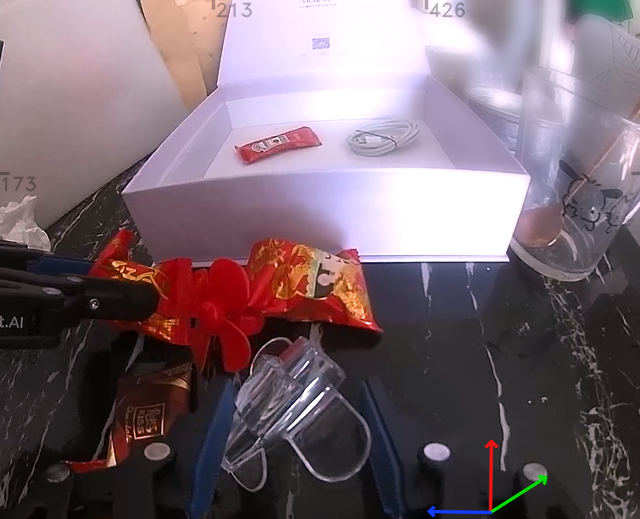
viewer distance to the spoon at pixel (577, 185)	13.2 centimetres
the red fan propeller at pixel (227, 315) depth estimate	14.3 centimetres
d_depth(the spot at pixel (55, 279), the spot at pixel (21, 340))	2.7 centimetres
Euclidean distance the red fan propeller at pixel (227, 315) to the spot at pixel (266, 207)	6.1 centimetres
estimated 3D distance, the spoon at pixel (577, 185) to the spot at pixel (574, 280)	6.7 centimetres
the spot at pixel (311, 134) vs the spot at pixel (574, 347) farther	The spot at pixel (311, 134)
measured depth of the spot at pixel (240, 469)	11.7 centimetres
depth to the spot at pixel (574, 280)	17.0 centimetres
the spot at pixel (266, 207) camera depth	17.5 centimetres
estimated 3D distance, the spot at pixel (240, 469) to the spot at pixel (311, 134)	28.3 centimetres
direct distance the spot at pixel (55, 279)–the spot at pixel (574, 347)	24.3 centimetres
